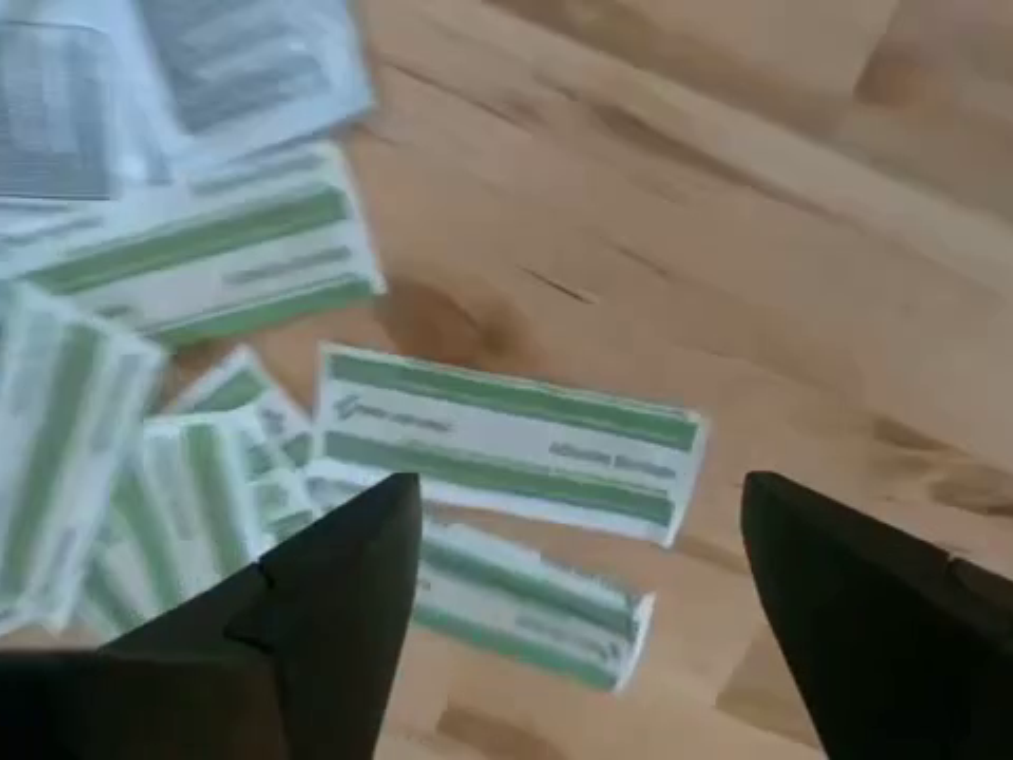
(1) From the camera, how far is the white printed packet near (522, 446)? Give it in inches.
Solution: Approximately 6 in.
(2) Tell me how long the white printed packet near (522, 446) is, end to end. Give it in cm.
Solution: Approximately 9 cm.
